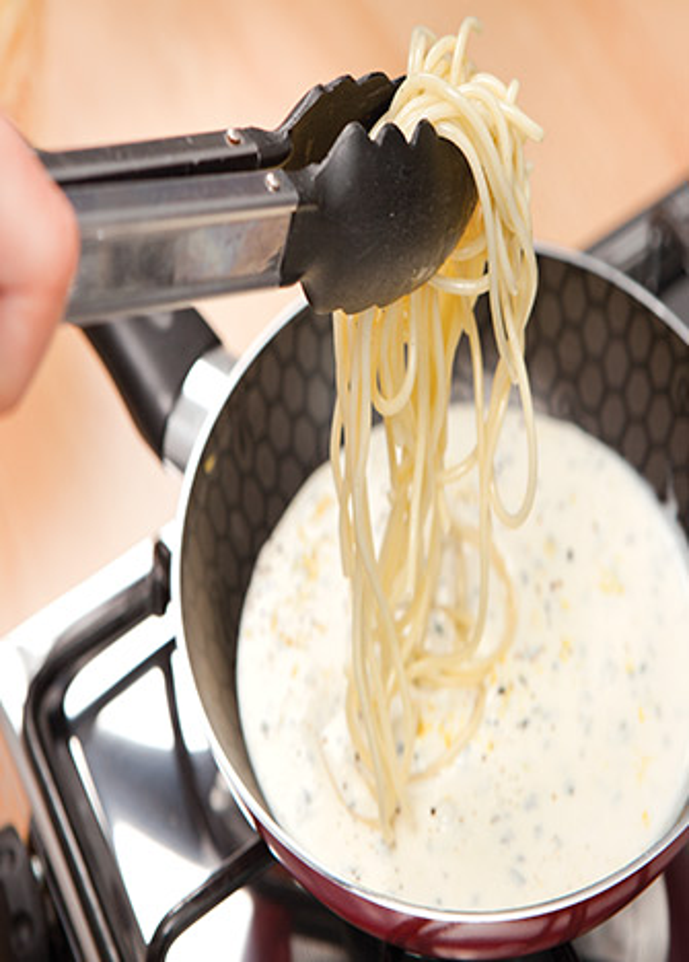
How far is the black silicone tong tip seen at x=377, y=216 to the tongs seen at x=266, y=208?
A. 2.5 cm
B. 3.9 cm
B
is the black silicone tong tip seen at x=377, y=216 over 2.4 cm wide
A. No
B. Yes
B
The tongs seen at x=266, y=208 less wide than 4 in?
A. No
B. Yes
B
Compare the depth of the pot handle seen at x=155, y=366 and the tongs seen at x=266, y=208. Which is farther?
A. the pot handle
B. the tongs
A
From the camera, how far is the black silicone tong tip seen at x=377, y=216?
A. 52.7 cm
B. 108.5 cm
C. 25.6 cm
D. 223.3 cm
A
